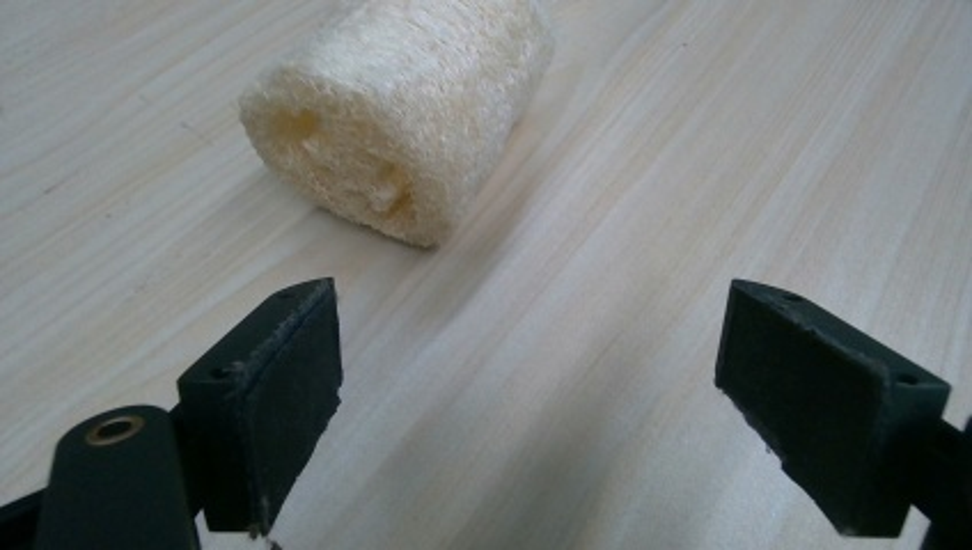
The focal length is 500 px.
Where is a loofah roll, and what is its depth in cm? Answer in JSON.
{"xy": [379, 115], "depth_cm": 11.0}
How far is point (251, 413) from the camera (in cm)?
6.4
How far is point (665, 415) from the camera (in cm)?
13.5
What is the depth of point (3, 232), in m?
0.163
